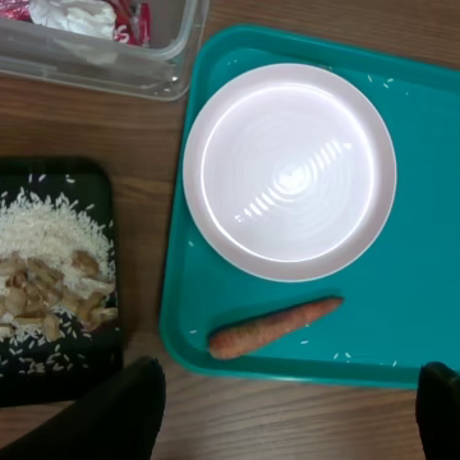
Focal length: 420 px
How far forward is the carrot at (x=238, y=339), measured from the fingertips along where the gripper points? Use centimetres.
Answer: 20.9cm
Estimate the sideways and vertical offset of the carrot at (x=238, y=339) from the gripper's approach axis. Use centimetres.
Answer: 4.6cm left and 16.8cm down
